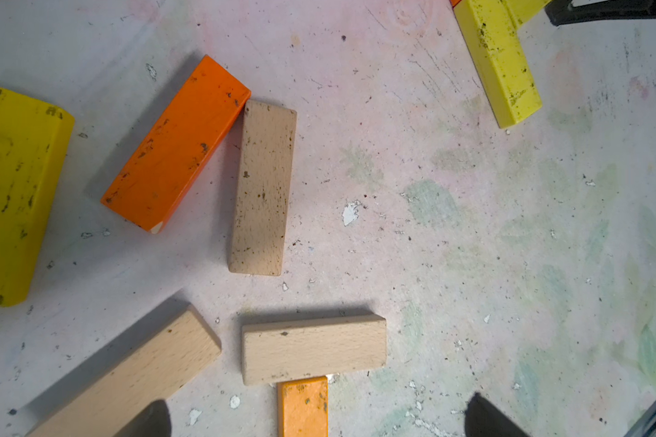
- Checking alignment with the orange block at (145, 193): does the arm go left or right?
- left
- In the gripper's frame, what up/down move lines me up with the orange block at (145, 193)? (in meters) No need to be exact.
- up 0.03 m
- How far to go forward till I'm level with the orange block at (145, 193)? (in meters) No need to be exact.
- 0.08 m
